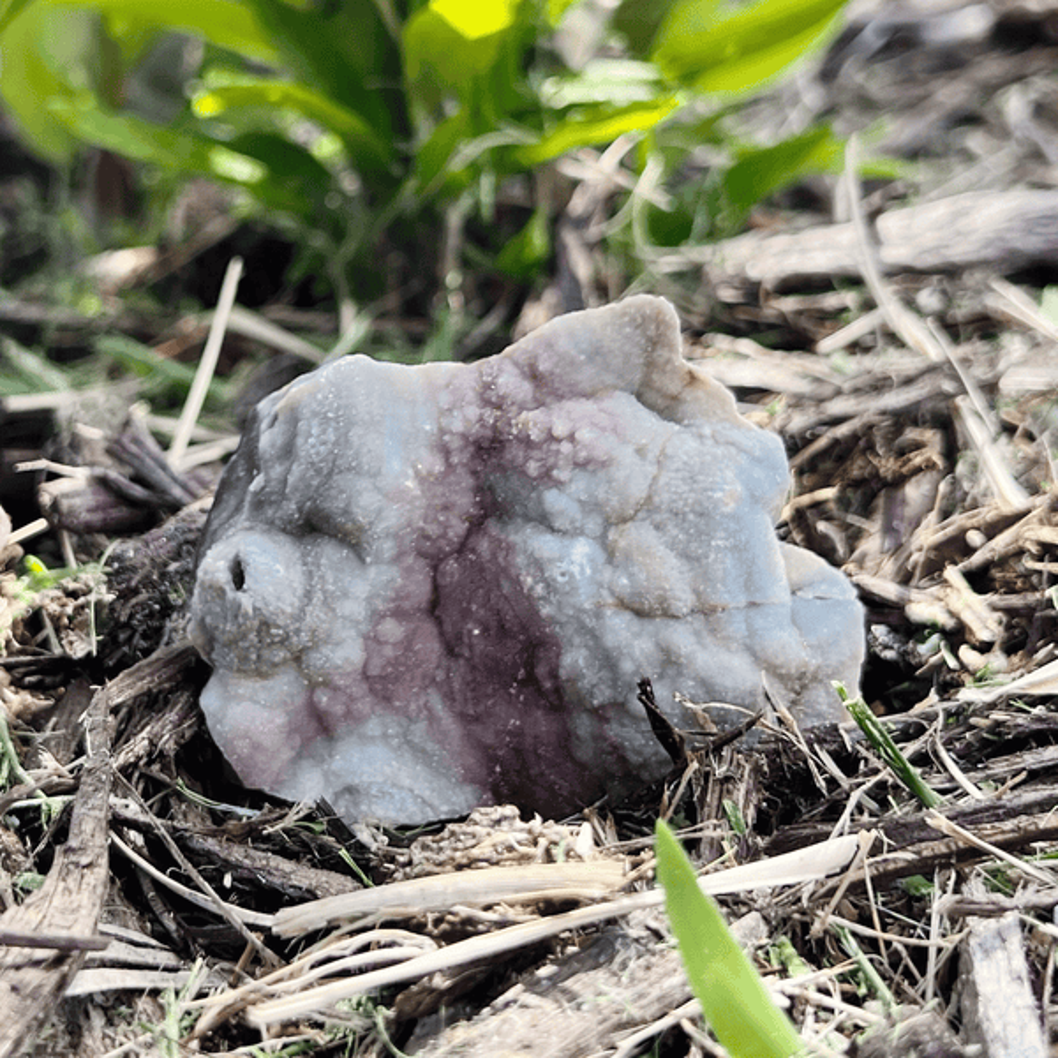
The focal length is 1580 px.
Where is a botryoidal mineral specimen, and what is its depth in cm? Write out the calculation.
Pixel: (505, 577)
Opposite edges: (193, 630), (838, 572)
Size in the image = sqrt((838 - 193)^2 + (630 - 572)^2) = 648 px
Real size: about 6.8 cm
Distance = focal length * real size / size in the image = 1580 * 6.8 / 648 = 16.6 cm
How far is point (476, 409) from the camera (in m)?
0.167
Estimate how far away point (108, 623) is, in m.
0.179
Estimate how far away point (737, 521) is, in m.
0.165
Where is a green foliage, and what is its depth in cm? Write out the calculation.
Pixel: (889, 750)
Opposite edges: (836, 685), (935, 806)
Size in the image = sqrt((935 - 836)^2 + (806 - 685)^2) = 156 px
Real size: about 1.5 cm
Distance = focal length * real size / size in the image = 1580 * 1.5 / 156 = 15.2 cm
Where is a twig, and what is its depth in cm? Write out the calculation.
Pixel: (205, 364)
Opposite edges: (173, 468), (240, 258)
Size in the image = sqrt((240 - 173)^2 + (468 - 258)^2) = 220 px
Real size: about 3.1 cm
Distance = focal length * real size / size in the image = 1580 * 3.1 / 220 = 22.3 cm
